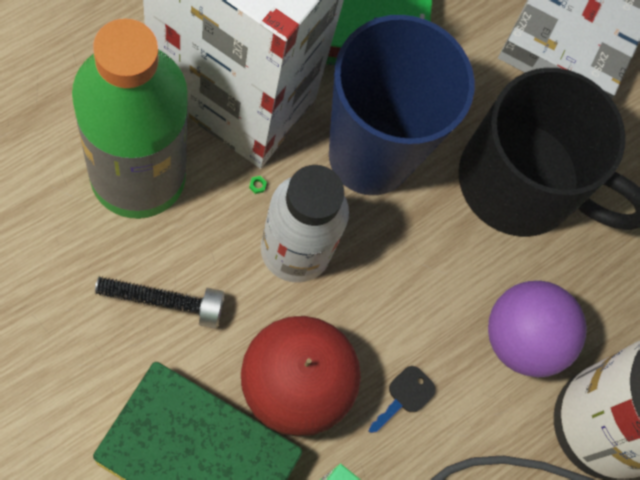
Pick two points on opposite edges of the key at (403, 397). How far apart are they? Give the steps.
True size ≈ 4.8 cm
Edge pixels: (369, 432), (425, 375)
Size in the image = sqrt((425 - 369)^2 + (432 - 375)^2) = 80 px
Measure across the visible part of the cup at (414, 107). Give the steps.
True size ≈ 7.3 cm
Edge pixels: (332, 101), (467, 111)
Size in the image = sqrt((467 - 332)^2 + (111 - 101)^2) = 135 px
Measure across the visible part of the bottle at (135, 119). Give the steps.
True size ≈ 5.6 cm
Edge pixels: (76, 119), (186, 119)
Size in the image = 186 - 76 = 110 px
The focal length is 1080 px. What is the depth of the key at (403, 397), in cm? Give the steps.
Depth = focal length * true size / size in the image = 1080 * 4.8 / 80 = 64.8 cm
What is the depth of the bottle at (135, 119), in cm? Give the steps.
Depth = focal length * true size / size in the image = 1080 * 5.6 / 110 = 55.0 cm
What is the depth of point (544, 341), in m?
0.605
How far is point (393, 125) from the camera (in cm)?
68.7
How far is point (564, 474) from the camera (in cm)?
63.3
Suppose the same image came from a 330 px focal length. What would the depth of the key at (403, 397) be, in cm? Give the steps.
Depth = focal length * true size / size in the image = 330 * 4.8 / 80 = 19.8 cm
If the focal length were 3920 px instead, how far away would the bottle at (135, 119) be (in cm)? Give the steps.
Depth = focal length * true size / size in the image = 3920 * 5.6 / 110 = 199.6 cm
